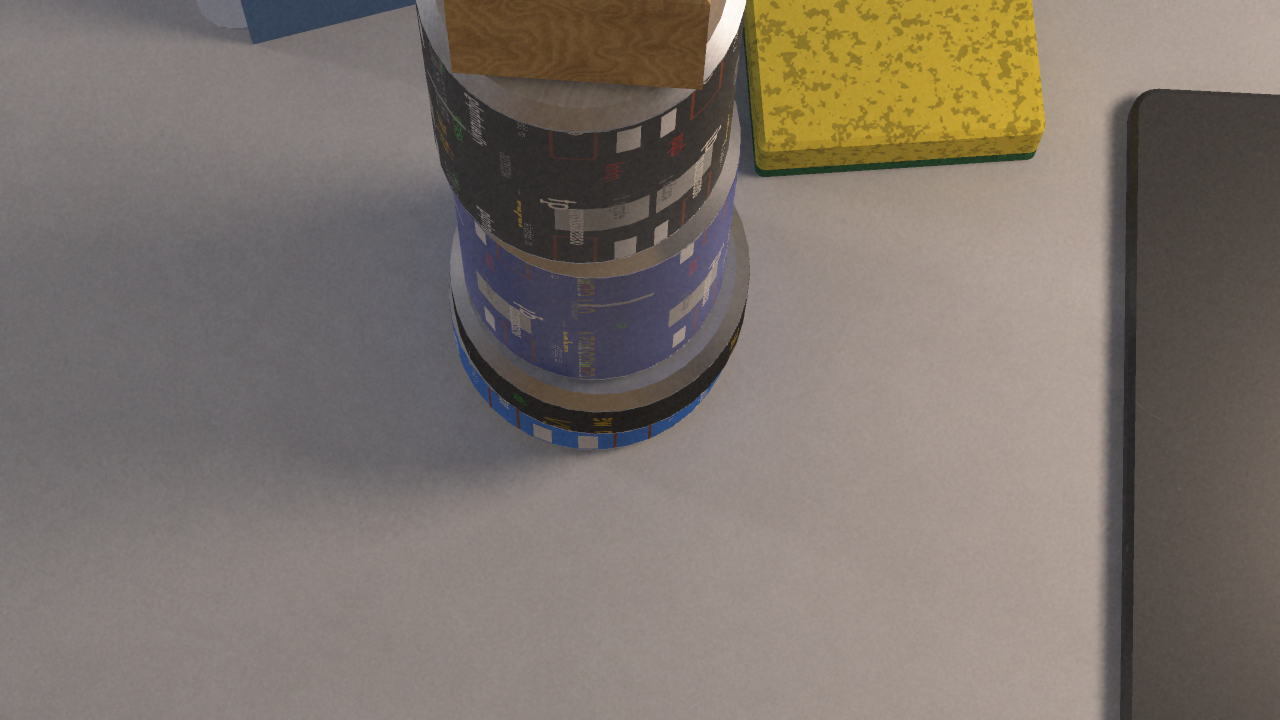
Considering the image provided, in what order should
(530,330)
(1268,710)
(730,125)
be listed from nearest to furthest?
(730,125)
(530,330)
(1268,710)

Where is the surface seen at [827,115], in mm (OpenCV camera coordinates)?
(56, -73, 1014)

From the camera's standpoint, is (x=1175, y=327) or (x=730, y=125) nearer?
(x=730, y=125)

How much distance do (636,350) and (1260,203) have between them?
8.66 inches

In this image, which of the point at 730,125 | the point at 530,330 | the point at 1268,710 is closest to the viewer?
the point at 730,125

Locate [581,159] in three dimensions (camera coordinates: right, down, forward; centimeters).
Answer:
(-1.3, -4.5, 75.9)

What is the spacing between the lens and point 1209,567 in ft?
3.270

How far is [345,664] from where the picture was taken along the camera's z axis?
998 millimetres

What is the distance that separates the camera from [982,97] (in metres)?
1.017

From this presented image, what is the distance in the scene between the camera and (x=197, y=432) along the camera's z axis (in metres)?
1.015

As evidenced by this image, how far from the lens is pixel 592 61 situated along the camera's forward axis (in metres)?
0.724

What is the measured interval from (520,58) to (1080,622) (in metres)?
0.350

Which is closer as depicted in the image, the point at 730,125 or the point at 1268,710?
the point at 730,125

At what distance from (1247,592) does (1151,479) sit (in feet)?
0.142

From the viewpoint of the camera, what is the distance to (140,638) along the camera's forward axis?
3.278ft

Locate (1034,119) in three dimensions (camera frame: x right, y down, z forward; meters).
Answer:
(0.118, -0.072, 1.015)

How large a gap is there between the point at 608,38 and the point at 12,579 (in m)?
0.368

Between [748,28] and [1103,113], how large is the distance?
0.115 m

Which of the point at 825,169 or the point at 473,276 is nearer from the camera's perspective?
the point at 473,276

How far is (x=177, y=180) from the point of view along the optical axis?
1.035m

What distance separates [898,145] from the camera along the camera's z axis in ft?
3.335

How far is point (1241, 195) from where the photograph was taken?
3.367ft

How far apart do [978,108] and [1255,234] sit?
0.092 metres
